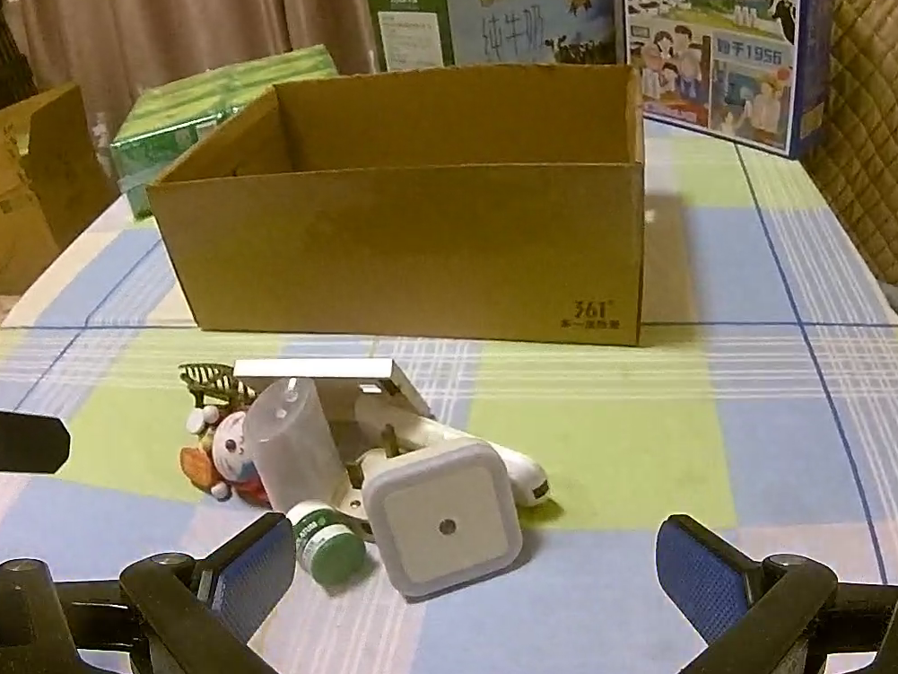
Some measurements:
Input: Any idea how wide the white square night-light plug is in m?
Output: 0.064 meters
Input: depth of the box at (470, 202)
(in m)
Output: 0.381 meters
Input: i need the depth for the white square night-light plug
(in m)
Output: 0.289 meters
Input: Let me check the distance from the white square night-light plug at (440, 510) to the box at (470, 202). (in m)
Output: 0.182 meters
